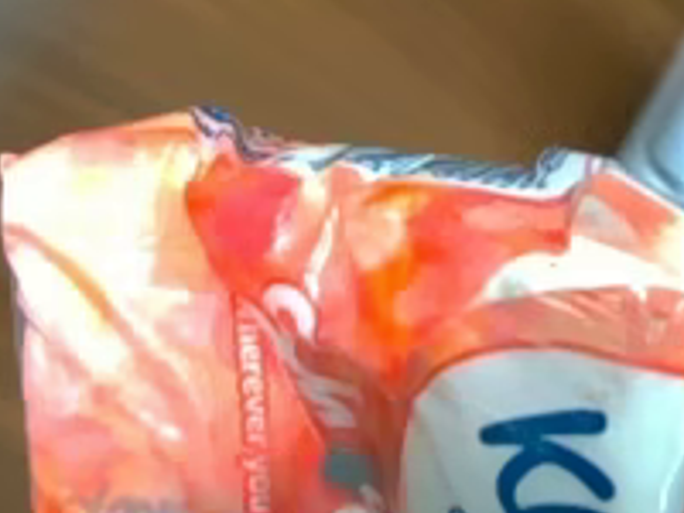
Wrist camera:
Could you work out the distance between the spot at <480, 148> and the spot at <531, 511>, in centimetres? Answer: 51.2 cm.
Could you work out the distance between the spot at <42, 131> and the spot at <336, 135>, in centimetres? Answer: 13.4 cm.
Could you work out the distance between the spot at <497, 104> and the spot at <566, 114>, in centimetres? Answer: 4.5 cm.
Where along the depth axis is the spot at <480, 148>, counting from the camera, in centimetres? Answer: 57.8 cm.
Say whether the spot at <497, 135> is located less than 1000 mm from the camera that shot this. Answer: Yes.
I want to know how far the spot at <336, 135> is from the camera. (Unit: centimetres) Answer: 54.2 cm.
